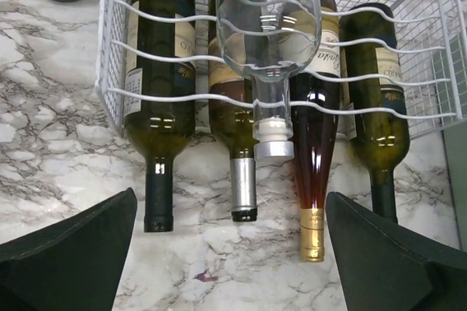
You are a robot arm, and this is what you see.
> Does the green wine bottle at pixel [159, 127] have to move left or right to be centred horizontally in the picture?
Right.
> Is a 300mm forward movement of the gripper going to overshoot the green wine bottle with the fingertips?
Yes.
